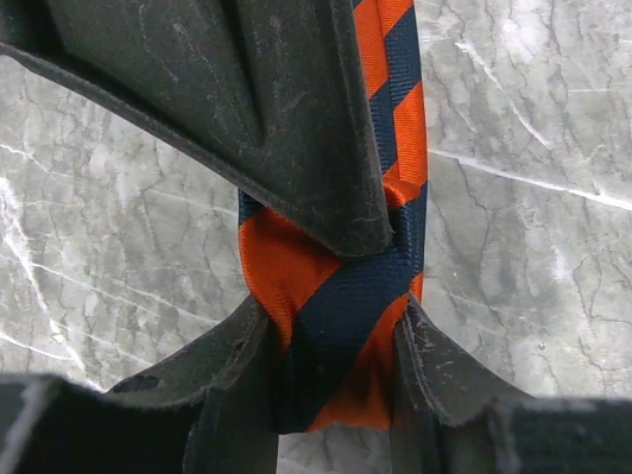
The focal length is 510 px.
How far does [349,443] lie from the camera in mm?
149

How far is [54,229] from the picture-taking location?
0.18 meters

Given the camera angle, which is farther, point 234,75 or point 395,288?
point 395,288

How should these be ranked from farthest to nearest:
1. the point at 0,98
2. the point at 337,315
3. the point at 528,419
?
the point at 0,98, the point at 337,315, the point at 528,419

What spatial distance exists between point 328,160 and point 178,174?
8.8cm

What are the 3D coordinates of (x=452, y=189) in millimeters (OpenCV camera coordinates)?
(43, -15, 157)

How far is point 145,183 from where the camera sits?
7.06 inches

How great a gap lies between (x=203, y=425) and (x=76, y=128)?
0.502 feet

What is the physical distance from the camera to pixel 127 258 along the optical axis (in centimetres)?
17.5

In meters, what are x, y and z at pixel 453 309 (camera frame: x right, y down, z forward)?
(0.041, 0.022, 0.150)

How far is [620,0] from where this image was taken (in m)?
0.16

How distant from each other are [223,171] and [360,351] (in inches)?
2.04

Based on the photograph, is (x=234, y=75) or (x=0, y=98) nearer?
(x=234, y=75)

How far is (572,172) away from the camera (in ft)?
0.49

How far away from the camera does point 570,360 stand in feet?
0.46

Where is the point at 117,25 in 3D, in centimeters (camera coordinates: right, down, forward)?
(-3.6, -3.8, 9.6)

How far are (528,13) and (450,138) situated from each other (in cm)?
5.0

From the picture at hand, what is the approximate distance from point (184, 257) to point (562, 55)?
0.455ft

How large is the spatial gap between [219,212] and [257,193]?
0.07 m

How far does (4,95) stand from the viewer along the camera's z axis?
19.9cm

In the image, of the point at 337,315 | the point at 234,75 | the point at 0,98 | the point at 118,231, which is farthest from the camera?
the point at 0,98

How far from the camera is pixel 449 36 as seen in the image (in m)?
0.17

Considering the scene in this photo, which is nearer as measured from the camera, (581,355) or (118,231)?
(581,355)
